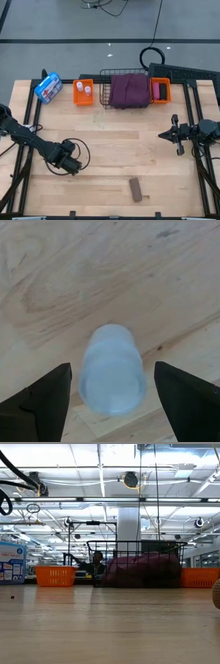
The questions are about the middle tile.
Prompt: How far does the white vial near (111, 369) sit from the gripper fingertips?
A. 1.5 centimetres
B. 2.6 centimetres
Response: A.

